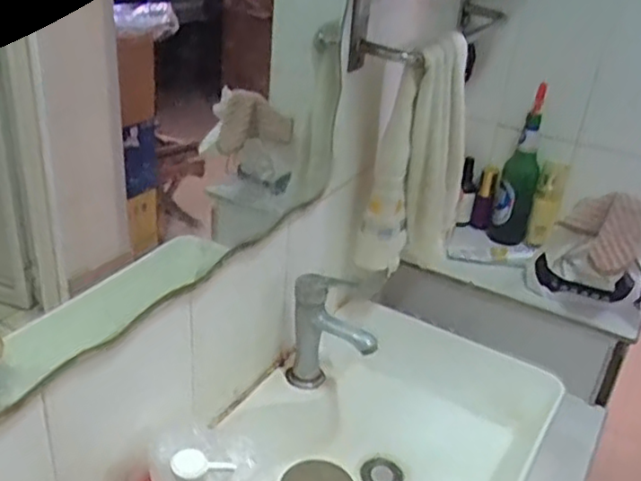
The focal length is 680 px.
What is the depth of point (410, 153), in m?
0.971
